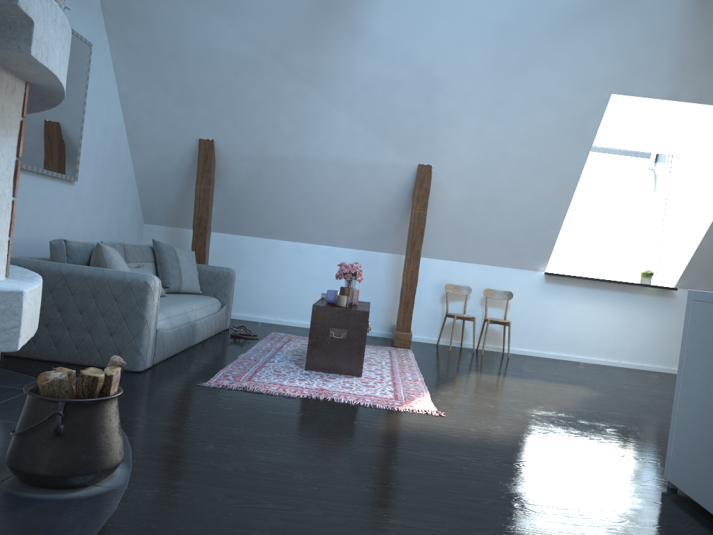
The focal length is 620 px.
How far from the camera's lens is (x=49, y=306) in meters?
3.83

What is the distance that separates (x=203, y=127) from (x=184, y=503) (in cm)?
471

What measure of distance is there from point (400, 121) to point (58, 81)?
4.06 m

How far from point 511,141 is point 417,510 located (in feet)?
14.4

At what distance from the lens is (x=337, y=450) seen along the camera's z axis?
2.82 metres

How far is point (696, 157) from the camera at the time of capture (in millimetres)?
6737

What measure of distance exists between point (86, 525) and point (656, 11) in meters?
5.34

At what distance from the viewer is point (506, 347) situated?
696 centimetres

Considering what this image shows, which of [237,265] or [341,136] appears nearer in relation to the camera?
[341,136]

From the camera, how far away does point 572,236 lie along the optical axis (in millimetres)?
22524

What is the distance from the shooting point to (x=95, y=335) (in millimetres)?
3830

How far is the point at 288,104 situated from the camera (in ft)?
19.3

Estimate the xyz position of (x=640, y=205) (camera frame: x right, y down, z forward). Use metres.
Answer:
(10.27, -2.25, 22.30)

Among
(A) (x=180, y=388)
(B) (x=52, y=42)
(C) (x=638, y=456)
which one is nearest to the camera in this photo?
(B) (x=52, y=42)

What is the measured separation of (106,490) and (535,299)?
563 centimetres

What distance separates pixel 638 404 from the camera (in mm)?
4818

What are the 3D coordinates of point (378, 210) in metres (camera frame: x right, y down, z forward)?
(0.23, -0.61, 6.59)

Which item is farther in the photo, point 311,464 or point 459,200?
point 459,200

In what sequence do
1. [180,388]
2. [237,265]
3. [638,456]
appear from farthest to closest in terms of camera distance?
[237,265] → [180,388] → [638,456]

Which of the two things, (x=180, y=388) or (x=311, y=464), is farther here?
(x=180, y=388)

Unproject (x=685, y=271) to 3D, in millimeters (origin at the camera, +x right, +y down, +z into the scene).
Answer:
(3582, 42, 6722)

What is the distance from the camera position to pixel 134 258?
17.0ft

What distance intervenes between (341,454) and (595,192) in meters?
21.9
